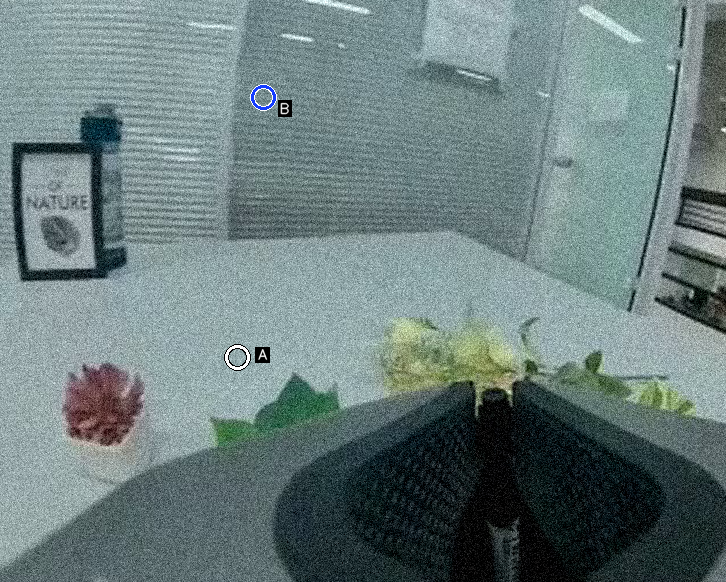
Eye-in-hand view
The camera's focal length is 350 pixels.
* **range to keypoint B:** 92 centimeters
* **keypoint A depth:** 41 centimeters
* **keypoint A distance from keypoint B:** 80 centimeters
